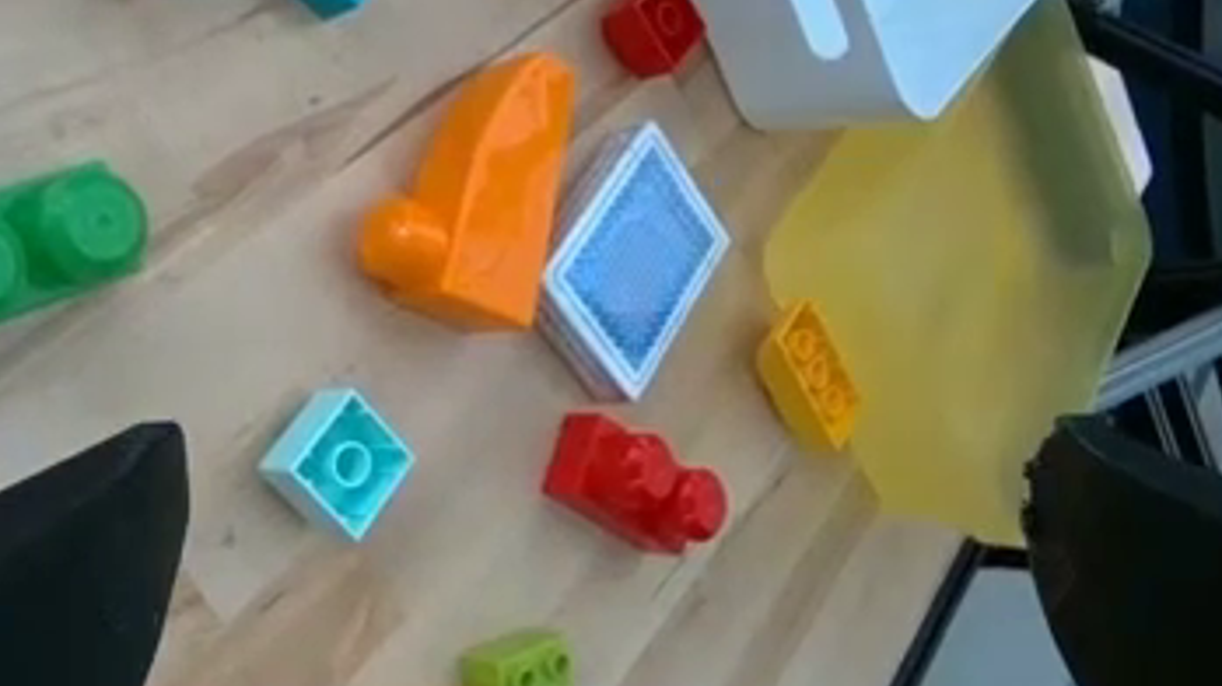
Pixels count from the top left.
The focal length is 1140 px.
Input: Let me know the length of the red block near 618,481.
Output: ~0.067 m
